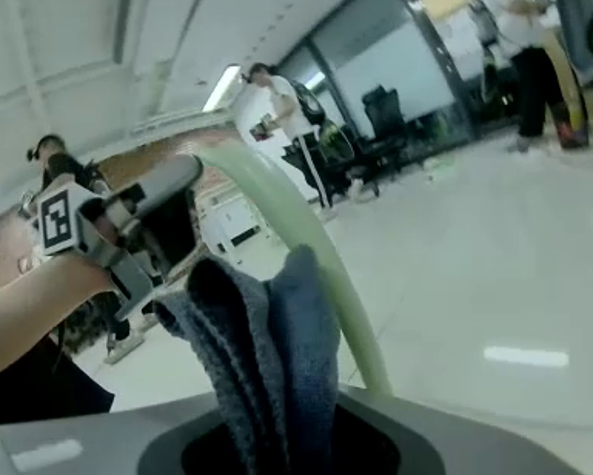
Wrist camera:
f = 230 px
Of pixel <114, 113> and pixel <345, 355>, the one nearer the lens is pixel <345, 355>.
As far as I can tell, pixel <116, 119> is 2.9m from the camera.
Comparing how far pixel <464, 264> and pixel <145, 121> are from the camera, the farther is pixel <145, 121>.
The z-distance from the camera to pixel <140, 201> is 0.2m.
From the viewpoint of this photo, pixel <114, 82> is 2.3m away.
